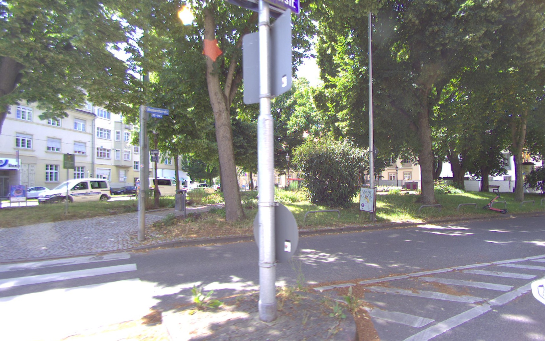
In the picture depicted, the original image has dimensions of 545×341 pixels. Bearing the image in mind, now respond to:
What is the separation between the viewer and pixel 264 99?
2.78m

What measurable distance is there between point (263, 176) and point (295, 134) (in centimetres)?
3610

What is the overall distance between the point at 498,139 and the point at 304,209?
3899 cm

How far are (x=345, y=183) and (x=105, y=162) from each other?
45444 mm

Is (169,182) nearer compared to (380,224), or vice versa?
(380,224)

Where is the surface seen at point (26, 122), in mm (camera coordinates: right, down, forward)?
(-31111, -6090, 35007)

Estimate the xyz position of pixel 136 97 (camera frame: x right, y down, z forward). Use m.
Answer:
(-6.50, -3.41, 13.21)

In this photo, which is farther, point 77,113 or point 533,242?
point 77,113

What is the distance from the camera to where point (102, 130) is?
1801 inches

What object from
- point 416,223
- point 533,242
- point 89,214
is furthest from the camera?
point 416,223

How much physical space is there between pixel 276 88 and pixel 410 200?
1431cm

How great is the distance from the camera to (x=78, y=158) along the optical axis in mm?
41552

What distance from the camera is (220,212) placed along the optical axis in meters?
9.22

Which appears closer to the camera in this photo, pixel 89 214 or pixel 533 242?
pixel 533 242

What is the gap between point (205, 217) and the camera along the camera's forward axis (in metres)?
8.66

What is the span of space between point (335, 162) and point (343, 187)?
1281 mm

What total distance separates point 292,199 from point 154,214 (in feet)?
20.0

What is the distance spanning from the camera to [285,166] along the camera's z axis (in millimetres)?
48487

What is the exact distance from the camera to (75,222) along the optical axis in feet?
27.8

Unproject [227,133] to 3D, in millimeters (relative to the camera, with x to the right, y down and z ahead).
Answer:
(-1489, -1177, 8771)

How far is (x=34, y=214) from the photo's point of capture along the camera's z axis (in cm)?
904

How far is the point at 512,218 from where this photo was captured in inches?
493

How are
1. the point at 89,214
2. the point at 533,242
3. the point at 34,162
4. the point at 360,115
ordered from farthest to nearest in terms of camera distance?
the point at 34,162 → the point at 360,115 → the point at 89,214 → the point at 533,242
